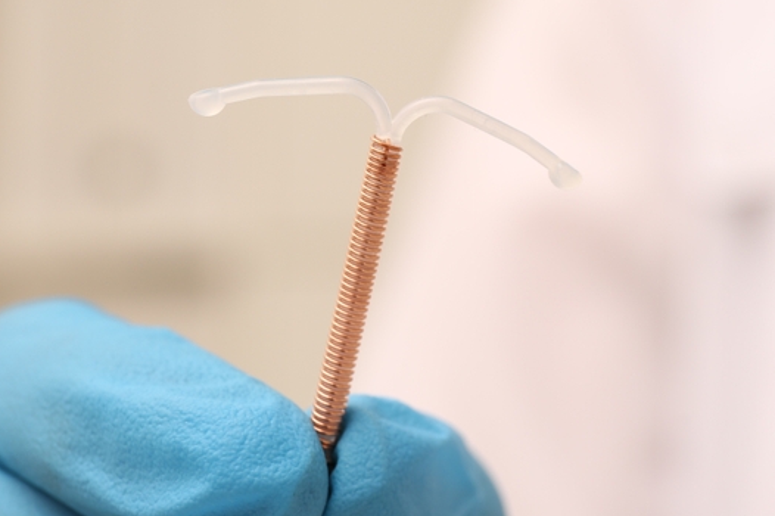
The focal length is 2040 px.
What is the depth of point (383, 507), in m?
0.165
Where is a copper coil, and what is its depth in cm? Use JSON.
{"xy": [354, 291], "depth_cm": 15.6}
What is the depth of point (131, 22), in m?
0.206
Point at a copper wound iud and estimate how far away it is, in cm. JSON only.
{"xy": [370, 214], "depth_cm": 15.5}
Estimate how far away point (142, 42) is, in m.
0.202
